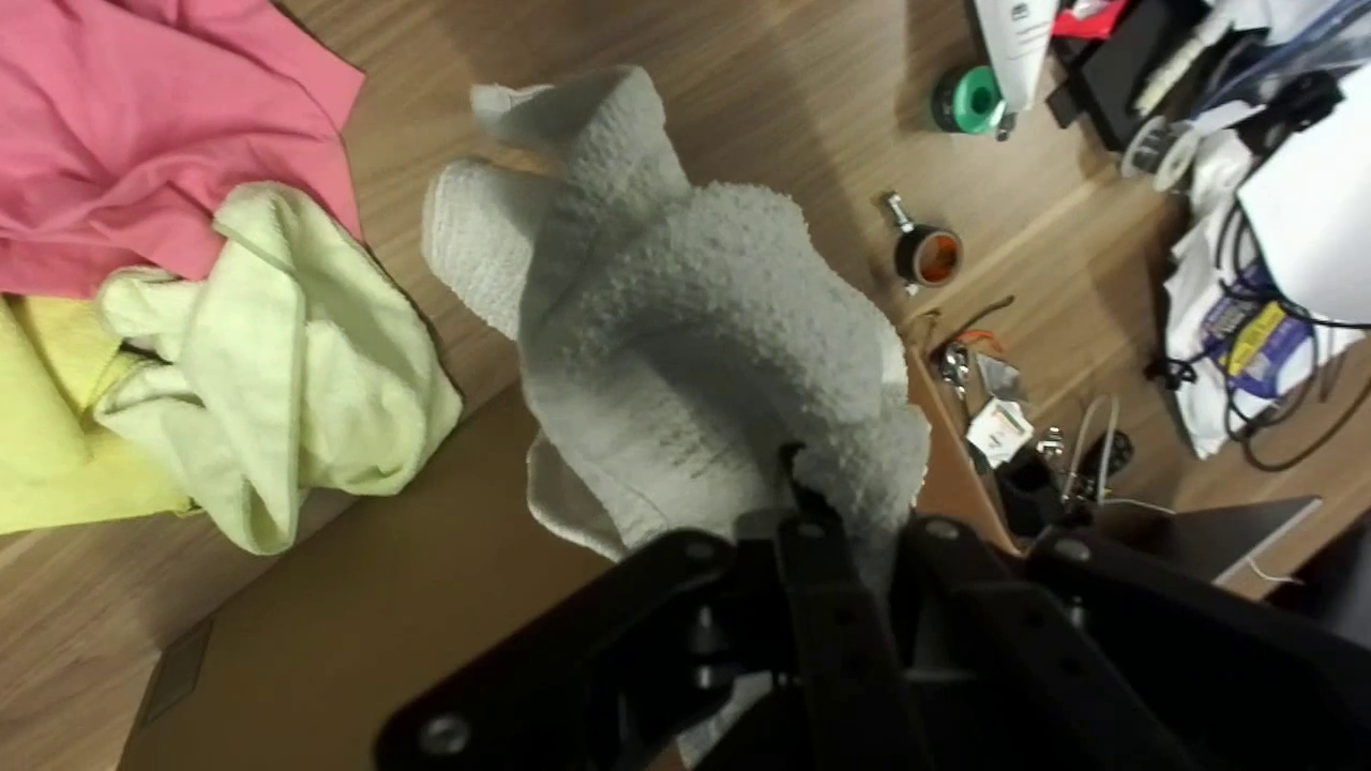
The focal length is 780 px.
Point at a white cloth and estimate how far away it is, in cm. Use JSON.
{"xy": [707, 351], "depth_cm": 15.0}
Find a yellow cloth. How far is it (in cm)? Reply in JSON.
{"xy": [297, 399], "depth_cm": 45.3}
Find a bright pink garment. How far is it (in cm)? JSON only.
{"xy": [174, 97], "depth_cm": 41.7}
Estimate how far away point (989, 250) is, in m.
0.673
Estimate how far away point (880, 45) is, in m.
0.576
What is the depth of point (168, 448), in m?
0.472
